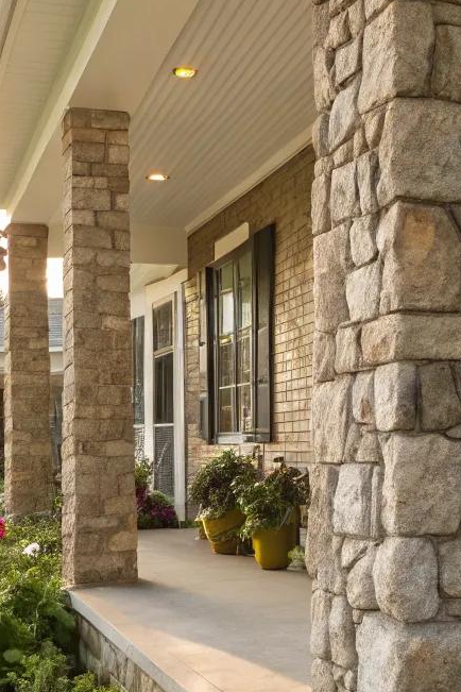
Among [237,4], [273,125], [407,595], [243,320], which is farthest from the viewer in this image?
[243,320]

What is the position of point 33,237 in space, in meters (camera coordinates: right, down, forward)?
(-1.77, -0.96, 8.30)

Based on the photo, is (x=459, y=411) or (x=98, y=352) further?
(x=98, y=352)

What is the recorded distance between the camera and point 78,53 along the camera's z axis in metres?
5.08

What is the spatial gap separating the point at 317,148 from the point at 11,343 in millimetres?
5903

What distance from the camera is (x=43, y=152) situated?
635 cm

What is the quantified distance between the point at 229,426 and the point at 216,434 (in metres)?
0.23

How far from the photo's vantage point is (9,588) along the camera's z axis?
4.90 metres

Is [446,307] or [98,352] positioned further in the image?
[98,352]

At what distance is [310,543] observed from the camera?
7.93 ft

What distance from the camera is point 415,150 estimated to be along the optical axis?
2.01 metres

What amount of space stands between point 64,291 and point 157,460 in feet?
17.5

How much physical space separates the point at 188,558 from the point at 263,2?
3.86 metres

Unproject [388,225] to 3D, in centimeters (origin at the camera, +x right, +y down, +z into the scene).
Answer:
(33, -25, 202)

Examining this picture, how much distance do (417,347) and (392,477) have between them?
0.28 metres

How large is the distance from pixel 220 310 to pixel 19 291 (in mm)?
1933

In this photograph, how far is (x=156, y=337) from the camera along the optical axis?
1087 centimetres

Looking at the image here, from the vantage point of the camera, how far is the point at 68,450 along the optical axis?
5.33 metres

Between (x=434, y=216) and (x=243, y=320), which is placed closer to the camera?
(x=434, y=216)

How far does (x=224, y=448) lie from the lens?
8641mm

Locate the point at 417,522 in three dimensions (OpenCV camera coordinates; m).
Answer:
(0.39, 0.37, 1.95)

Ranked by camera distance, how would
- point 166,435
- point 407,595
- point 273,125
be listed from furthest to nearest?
point 166,435 → point 273,125 → point 407,595

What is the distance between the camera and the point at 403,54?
2.01 metres
